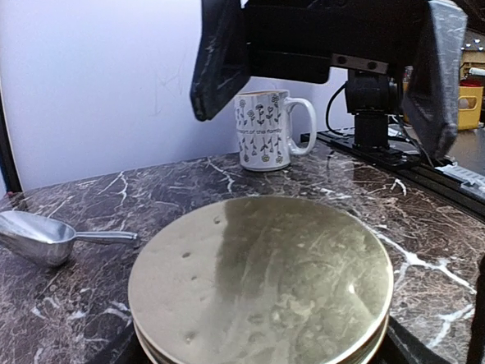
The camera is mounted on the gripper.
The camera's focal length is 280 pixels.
the metal scoop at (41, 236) offset from gripper (L/R) (centimetres; use signs: + is left):
20.6
fingertips → the white printed mug (centimetres):
34.0
